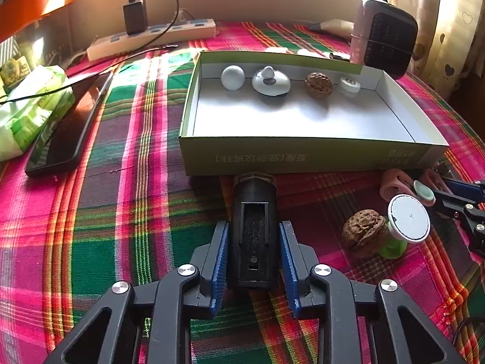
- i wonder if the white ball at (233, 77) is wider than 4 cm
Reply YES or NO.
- NO
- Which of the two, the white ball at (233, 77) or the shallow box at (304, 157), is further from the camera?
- the white ball
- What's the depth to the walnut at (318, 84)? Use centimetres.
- 21.1 cm
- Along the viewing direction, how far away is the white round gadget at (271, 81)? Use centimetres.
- 20.8 cm
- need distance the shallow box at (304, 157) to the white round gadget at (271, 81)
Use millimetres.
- 103 mm
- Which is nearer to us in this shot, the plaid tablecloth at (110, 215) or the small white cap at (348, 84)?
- the plaid tablecloth
